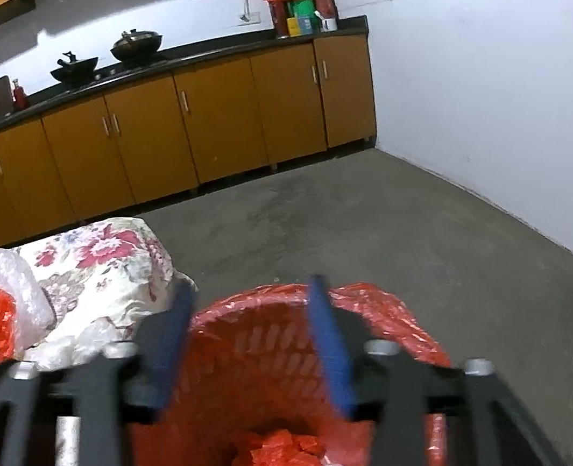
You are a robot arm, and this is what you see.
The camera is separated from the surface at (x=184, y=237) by 147.3 cm.
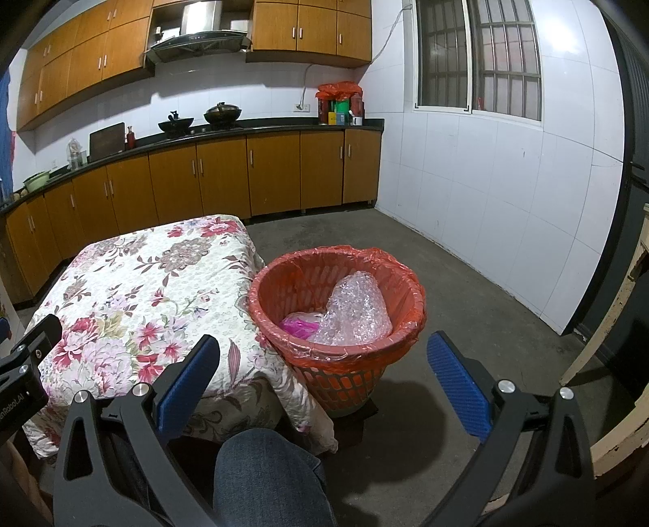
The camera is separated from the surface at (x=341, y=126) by 184.4 cm.
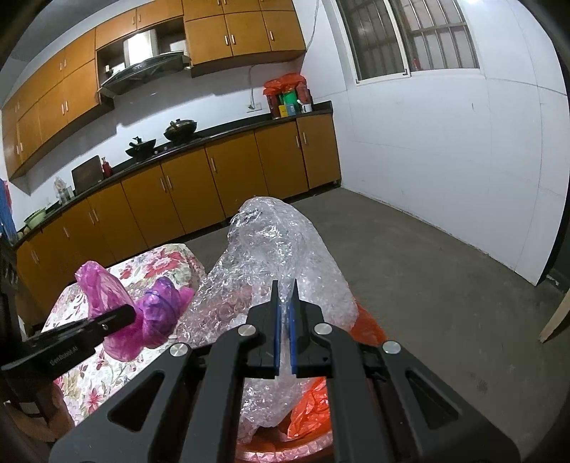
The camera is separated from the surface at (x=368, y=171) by 167.7 cm.
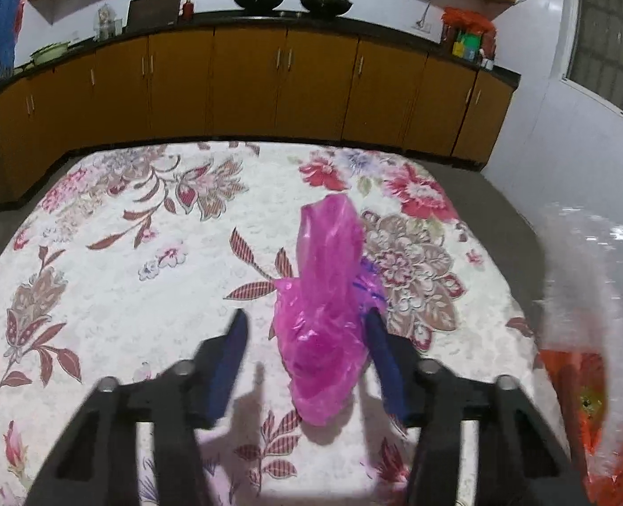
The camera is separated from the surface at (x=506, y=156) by 147.8 cm.
